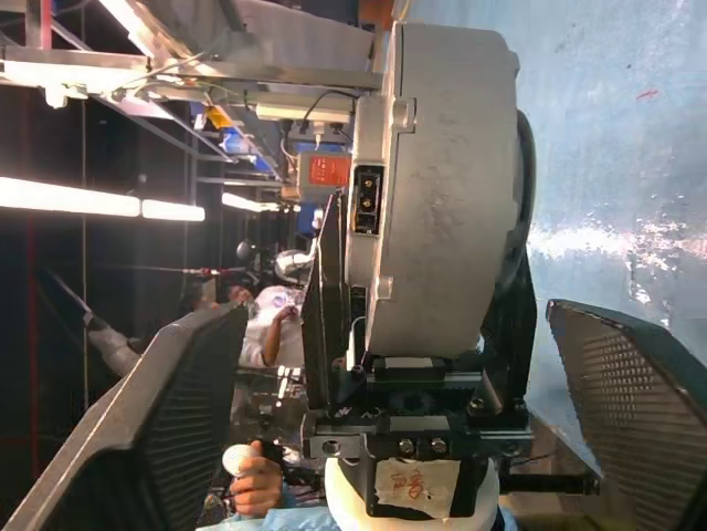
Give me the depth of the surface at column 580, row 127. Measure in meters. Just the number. 0.225
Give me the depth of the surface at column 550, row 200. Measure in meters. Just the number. 0.249
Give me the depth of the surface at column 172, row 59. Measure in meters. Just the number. 0.777
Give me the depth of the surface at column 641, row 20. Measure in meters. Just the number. 0.186
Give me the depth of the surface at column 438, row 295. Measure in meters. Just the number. 0.088
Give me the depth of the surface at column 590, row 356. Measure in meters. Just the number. 0.086
